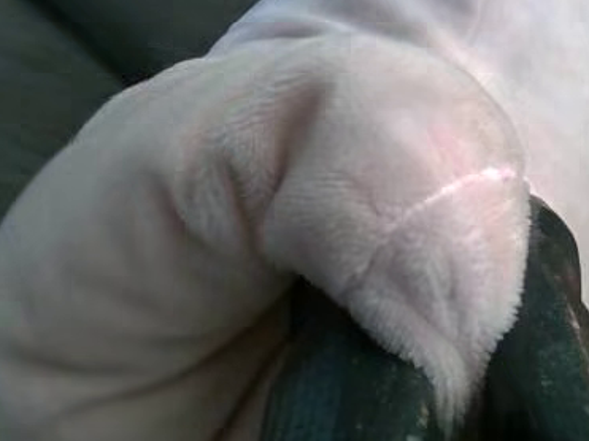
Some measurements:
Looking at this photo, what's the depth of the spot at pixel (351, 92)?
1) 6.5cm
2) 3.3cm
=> 1) 6.5cm
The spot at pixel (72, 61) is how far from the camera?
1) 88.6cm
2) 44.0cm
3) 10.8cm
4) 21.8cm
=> 2) 44.0cm
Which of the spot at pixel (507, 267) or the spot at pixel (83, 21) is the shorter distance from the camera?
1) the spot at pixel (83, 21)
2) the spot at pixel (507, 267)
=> 2) the spot at pixel (507, 267)
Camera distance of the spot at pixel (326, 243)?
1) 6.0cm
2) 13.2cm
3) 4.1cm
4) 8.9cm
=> 1) 6.0cm
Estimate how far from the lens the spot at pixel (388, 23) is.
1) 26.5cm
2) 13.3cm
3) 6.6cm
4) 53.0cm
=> 2) 13.3cm
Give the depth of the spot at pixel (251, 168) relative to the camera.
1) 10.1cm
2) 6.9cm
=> 2) 6.9cm
